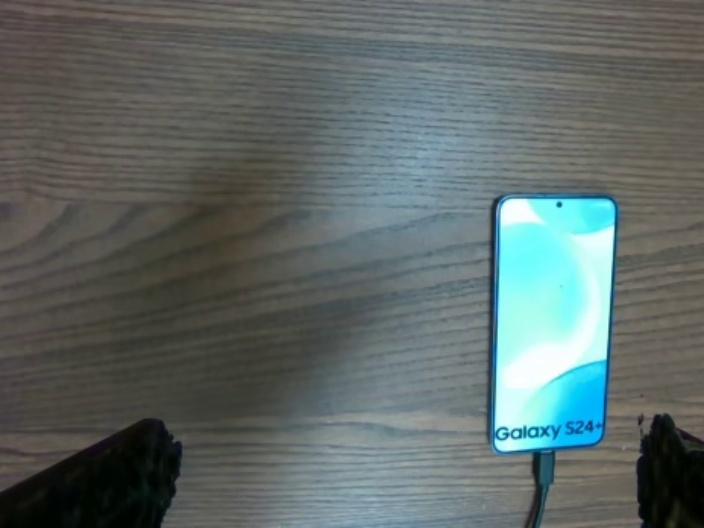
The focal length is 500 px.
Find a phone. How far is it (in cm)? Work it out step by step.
Location: (556, 229)
Edge pixels: (549, 449), (556, 196)
Apparent size = sqrt((556 - 549)^2 + (449 - 196)^2) = 253 px
True size: about 15.6 cm
Depth = focal length * true size / apparent size = 500 * 15.6 / 253 = 30.8 cm
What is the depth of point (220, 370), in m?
0.274
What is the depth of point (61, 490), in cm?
6.7
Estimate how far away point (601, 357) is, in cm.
30.4
